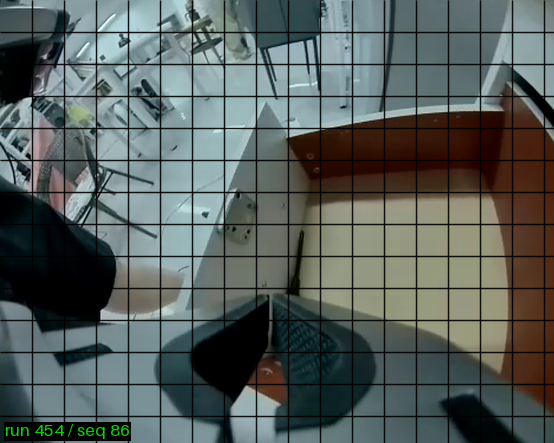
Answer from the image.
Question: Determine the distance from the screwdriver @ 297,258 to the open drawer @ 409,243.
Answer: About 15.0 cm.

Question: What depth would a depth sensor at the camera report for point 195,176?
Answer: About 104.3 cm.

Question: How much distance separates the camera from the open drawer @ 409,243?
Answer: About 19.7 cm.

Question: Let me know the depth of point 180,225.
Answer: About 92.0 cm.

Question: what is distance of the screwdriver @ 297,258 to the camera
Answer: About 25.3 cm.

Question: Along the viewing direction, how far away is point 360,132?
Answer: About 19.4 cm.

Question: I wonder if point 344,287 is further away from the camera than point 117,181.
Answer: No.

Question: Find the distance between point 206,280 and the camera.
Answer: About 12.7 cm.

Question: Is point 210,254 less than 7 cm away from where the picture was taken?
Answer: No.

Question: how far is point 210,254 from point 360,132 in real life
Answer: About 21.5 cm.

